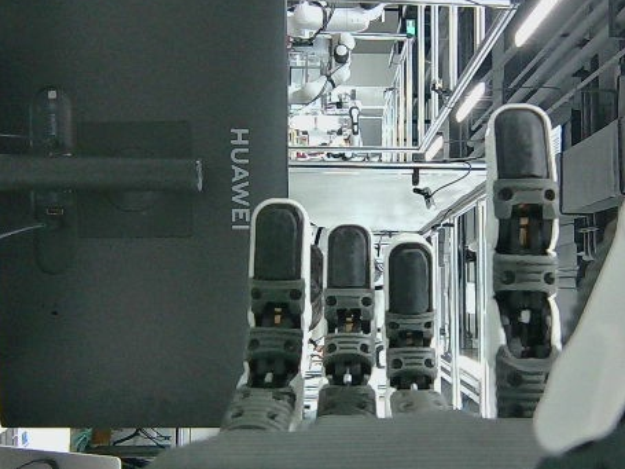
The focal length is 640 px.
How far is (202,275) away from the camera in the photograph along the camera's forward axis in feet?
2.227

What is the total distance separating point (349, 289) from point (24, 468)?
69.6 centimetres

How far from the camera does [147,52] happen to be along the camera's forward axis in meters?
0.687

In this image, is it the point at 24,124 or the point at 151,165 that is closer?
the point at 151,165

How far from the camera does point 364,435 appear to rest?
0.360 feet

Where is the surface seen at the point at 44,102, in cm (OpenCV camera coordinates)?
(-27.4, -13.5, 68.1)

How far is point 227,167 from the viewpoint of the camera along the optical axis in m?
0.679

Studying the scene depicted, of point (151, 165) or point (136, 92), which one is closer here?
point (151, 165)

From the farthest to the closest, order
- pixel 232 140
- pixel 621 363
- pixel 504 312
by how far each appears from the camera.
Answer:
pixel 232 140, pixel 504 312, pixel 621 363

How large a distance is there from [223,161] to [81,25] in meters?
0.205

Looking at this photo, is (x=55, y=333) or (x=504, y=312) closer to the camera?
(x=504, y=312)

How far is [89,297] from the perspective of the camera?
686 millimetres

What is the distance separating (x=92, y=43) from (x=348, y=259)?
565mm

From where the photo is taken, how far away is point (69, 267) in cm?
68.8

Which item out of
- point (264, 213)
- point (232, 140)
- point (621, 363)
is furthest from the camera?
point (232, 140)

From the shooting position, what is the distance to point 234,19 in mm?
682

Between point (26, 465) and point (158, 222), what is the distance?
0.344 m

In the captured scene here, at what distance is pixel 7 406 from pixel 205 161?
1.093 ft

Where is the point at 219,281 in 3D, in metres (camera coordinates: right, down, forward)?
(-0.097, 0.049, 0.677)

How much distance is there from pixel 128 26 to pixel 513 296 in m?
0.618

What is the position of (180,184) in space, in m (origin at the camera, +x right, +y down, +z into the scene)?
(-0.125, -0.047, 0.620)

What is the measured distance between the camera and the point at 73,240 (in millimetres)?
688

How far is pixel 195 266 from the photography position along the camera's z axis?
0.679 metres
